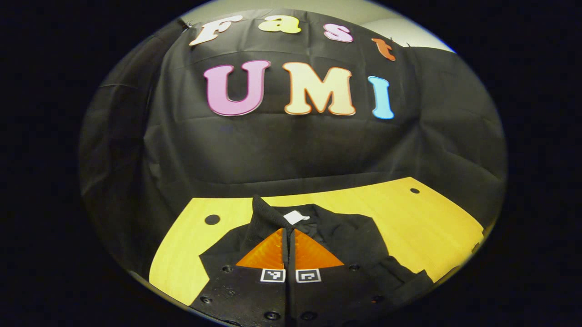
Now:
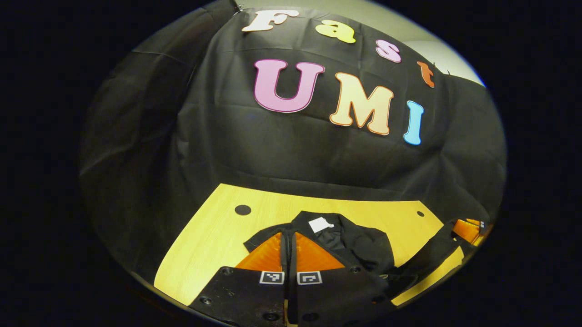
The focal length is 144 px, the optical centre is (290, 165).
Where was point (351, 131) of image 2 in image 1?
[314, 118]
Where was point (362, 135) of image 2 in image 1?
[326, 120]
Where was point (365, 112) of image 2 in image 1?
[323, 96]
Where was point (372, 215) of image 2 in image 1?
[355, 201]
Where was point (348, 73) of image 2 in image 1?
[296, 61]
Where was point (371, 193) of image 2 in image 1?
[356, 179]
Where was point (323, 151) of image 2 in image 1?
[289, 145]
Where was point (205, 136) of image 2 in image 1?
[173, 154]
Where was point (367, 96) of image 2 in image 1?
[322, 80]
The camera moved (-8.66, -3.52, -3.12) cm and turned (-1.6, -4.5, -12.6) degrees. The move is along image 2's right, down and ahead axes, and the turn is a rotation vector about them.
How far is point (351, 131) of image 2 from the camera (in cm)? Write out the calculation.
Same point in image 1: (314, 118)
Lens distortion: too large to triangulate
Depth by eye ≈ 58.8 cm
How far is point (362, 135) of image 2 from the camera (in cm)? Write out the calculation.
Same point in image 1: (326, 120)
Lens distortion: too large to triangulate
Depth by eye ≈ 59.3 cm
